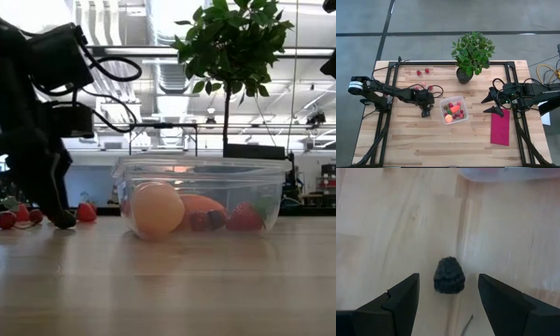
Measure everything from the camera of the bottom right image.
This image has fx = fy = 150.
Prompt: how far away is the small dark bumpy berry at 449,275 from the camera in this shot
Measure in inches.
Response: 4.4 in

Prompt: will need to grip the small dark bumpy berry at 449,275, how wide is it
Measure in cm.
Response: 2.3 cm

